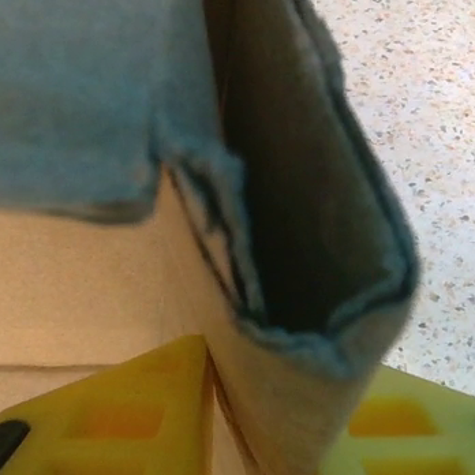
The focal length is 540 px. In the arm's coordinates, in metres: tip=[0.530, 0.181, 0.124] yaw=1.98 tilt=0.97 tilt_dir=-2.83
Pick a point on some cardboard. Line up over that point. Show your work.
Cardboard: at (126, 0)
Going straight down, the gripper lands at: (206, 411)
Gap right in the picture ~ -0.023 m
Gap up in the picture ~ 0.042 m
Picture right, in the arm's axes = (cos(yaw), sin(yaw)) = (cos(1.98), sin(1.98)) = (-0.398, 0.917)
Picture up, in the arm's axes = (-sin(yaw), cos(yaw)) = (-0.917, -0.398)
Move = gap right * picture right + gap up * picture up = -0.023 * (-0.398, 0.917) + 0.042 * (-0.917, -0.398) = (-0.029, -0.038) m
Target = tip + move = (0.530, 0.181) + (-0.029, -0.038) = (0.501, 0.143) m
Length of the move = sqrt((-0.029)**2 + (-0.038)**2) = 0.048 m
Lined up before moving (within 0.02 m)? 0.048 >= 0.02, so no
